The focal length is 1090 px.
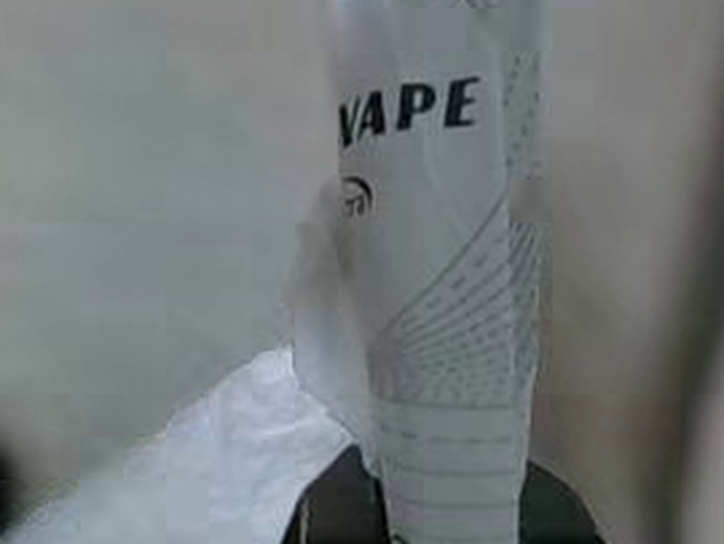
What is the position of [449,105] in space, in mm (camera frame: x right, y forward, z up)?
(5, 69, 10)

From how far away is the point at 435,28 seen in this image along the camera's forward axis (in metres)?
0.07

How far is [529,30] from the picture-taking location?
0.07 metres

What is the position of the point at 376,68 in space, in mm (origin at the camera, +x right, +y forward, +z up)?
(1, 69, 13)

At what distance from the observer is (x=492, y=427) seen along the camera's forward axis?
70 mm

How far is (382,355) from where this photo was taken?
7.0 cm

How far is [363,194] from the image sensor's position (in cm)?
7.1

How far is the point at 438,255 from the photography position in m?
0.07

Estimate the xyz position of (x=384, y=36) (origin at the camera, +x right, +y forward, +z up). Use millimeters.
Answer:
(1, 69, 15)

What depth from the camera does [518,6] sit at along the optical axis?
7.0 cm

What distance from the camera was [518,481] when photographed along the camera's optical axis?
7.2cm

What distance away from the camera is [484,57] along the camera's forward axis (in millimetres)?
69

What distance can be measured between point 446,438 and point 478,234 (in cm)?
1.3
